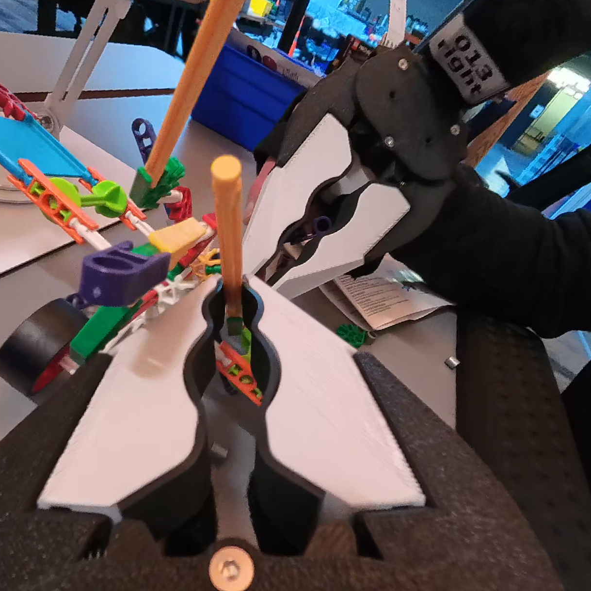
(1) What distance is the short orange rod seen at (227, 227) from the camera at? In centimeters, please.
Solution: 9.0 cm
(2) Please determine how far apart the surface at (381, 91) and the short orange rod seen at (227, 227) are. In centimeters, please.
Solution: 15.9 cm
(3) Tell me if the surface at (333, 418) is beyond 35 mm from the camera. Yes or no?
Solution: yes
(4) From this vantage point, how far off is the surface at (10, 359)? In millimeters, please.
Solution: 142 mm
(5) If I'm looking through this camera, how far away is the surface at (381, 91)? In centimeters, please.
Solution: 21.1 cm
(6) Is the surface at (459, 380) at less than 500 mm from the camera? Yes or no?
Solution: yes
